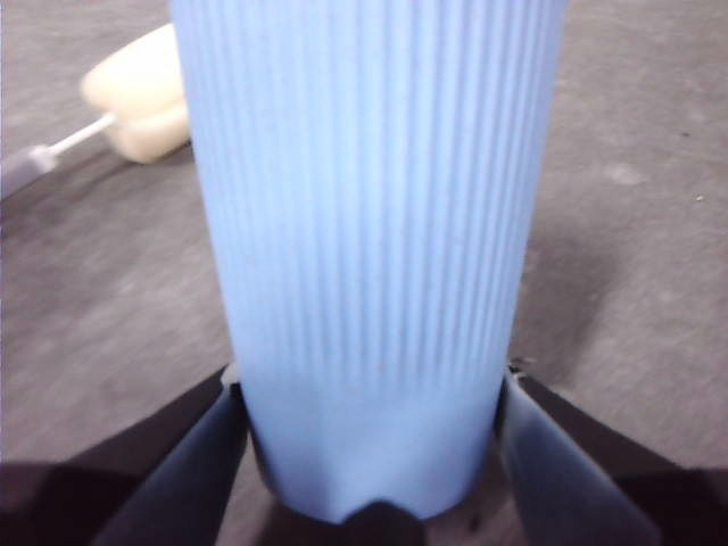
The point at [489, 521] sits five inches from the camera.
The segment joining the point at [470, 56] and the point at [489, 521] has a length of four inches.
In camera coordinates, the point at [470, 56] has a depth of three inches.
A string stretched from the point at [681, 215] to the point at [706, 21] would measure twelve inches.
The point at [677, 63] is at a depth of fourteen inches.
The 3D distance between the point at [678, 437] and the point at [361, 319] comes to five inches.
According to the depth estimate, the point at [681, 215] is nine inches from the camera.
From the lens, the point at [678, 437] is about six inches away.
